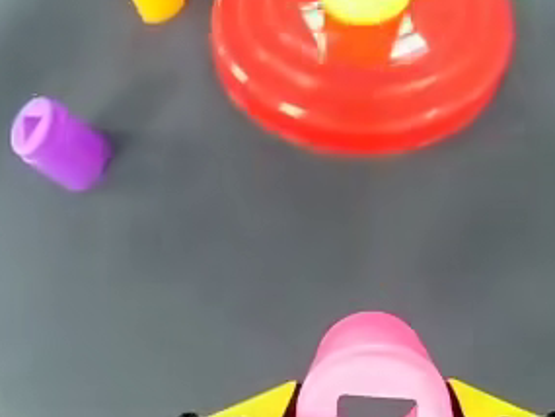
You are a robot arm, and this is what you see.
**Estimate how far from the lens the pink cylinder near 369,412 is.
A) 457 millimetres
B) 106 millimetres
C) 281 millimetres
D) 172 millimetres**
D) 172 millimetres

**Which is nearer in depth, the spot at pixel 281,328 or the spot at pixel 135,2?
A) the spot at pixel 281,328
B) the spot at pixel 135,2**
A) the spot at pixel 281,328

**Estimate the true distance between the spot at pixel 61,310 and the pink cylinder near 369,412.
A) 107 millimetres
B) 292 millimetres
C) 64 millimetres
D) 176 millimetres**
D) 176 millimetres

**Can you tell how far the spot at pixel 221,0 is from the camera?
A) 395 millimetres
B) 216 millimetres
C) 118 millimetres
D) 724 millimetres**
B) 216 millimetres

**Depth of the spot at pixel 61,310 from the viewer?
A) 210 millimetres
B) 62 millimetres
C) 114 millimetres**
A) 210 millimetres

